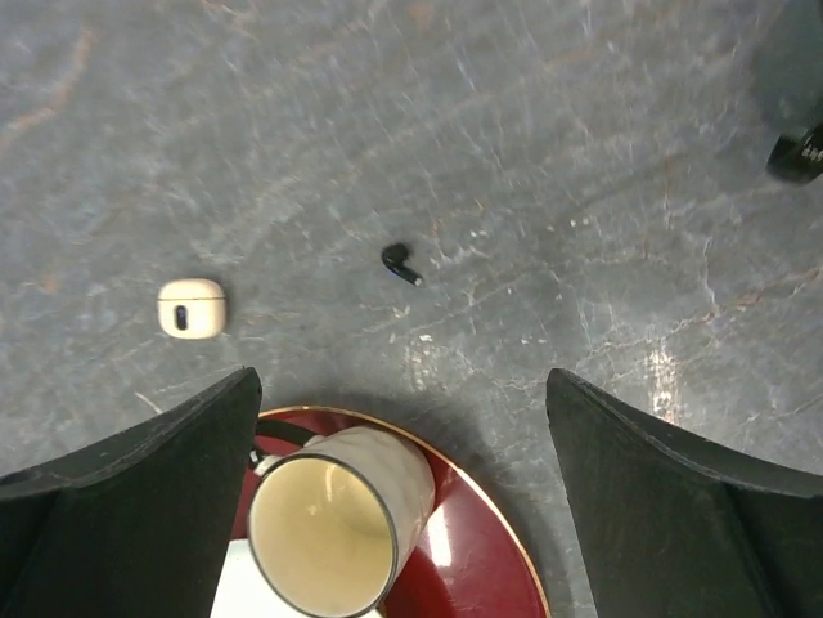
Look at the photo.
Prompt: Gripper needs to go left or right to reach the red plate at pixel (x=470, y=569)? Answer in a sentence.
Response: I'd say right.

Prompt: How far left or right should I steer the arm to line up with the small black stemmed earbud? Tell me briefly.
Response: Just about 0.6 cm left.

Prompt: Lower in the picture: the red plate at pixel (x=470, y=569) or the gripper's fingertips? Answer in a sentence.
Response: In the picture, the red plate at pixel (x=470, y=569) appears lower than the gripper's fingertips.

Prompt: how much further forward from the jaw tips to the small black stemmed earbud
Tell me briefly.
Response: 16.1 cm along the approach axis.

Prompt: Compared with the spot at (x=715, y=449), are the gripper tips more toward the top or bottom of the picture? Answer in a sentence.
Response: The gripper tips are nearer the top of the picture than the spot at (x=715, y=449).

